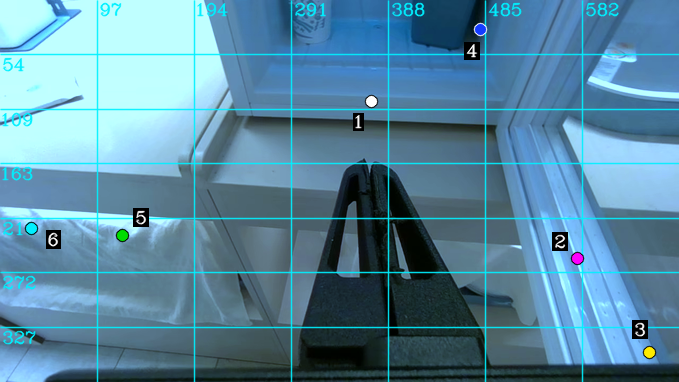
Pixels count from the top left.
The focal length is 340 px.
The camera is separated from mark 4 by 18.8 in.
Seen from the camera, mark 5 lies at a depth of 30.5 in.
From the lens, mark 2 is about 10.2 in away.
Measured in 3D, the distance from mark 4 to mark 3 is 16.5 in.
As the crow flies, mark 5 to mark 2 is 33.3 in.
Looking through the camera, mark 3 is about 8.5 in away.
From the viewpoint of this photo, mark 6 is 31.9 in away.
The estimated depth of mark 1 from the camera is 17.4 in.
